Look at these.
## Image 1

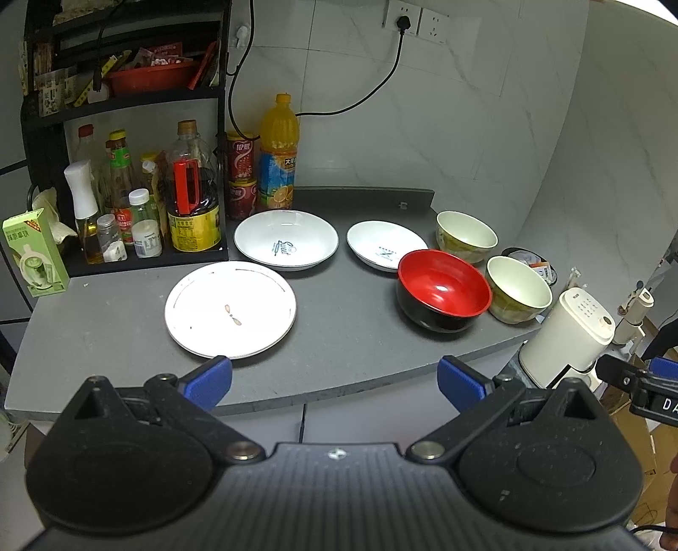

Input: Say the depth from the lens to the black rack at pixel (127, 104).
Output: 34.6 centimetres.
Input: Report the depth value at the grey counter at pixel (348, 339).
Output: 46.0 centimetres.
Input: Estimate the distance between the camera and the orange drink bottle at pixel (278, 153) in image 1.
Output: 57.6 centimetres.
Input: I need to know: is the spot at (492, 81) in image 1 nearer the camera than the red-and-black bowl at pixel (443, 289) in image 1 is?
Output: No.
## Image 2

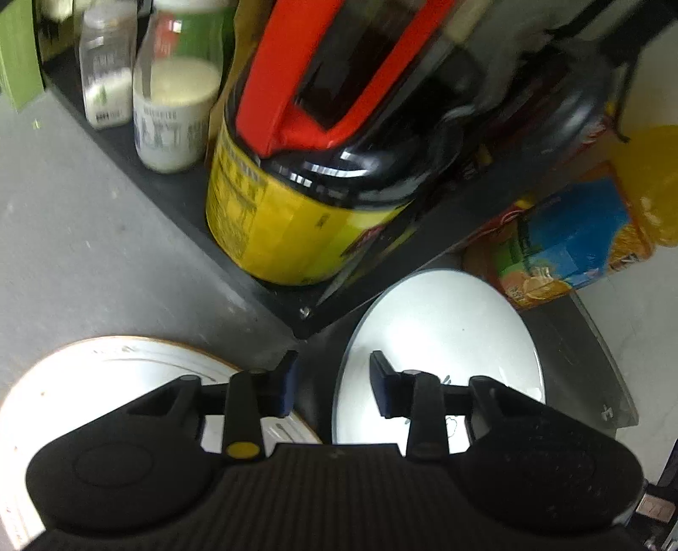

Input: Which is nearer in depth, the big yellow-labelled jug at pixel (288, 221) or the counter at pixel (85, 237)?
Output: The big yellow-labelled jug.
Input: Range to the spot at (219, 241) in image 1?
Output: 55.0 centimetres.
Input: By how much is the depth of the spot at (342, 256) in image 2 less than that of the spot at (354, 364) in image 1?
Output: 27.8 centimetres.
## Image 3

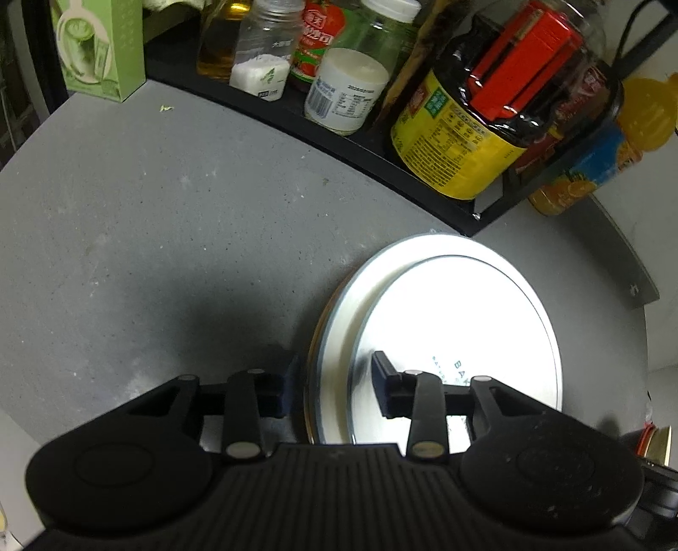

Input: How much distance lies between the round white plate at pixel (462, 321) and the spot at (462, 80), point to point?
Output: 16.1 centimetres.
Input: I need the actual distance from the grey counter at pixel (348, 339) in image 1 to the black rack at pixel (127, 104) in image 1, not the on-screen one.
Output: 50.2 centimetres.
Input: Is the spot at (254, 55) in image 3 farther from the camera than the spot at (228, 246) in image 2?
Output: Yes.
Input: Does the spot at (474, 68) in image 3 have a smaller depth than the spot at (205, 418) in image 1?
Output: No.
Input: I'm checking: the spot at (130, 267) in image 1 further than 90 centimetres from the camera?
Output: No.
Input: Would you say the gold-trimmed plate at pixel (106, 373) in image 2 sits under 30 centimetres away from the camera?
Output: Yes.
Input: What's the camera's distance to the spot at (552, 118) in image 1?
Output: 80.3 centimetres.
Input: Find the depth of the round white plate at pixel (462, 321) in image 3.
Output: 19.4 centimetres.
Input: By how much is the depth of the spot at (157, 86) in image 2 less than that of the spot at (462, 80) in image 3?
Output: 4.0 centimetres.
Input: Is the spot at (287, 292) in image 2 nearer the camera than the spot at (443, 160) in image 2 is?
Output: No.
